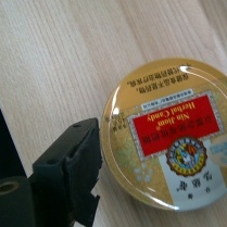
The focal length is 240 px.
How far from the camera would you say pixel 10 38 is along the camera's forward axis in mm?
147

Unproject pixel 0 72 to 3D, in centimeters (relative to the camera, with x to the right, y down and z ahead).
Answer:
(-6.1, -2.3, 14.5)

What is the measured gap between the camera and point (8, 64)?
145 millimetres

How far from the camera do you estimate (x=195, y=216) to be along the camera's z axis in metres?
0.12

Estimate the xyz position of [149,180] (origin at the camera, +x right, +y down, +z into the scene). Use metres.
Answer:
(0.016, 0.029, 0.102)

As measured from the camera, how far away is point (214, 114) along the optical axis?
0.10m

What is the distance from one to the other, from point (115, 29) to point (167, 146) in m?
0.08

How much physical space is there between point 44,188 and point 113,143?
0.03 m

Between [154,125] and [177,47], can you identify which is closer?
[154,125]

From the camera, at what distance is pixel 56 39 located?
5.61 inches

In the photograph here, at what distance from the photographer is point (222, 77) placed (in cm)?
10.2

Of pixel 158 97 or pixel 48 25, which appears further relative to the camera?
pixel 48 25

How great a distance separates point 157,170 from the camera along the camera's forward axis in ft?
0.33

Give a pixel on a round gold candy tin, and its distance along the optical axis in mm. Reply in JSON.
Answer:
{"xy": [176, 134], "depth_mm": 102}

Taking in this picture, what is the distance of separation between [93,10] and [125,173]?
0.10 m

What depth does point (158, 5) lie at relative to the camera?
0.447ft

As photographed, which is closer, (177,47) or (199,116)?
(199,116)

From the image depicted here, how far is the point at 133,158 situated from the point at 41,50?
8.3cm
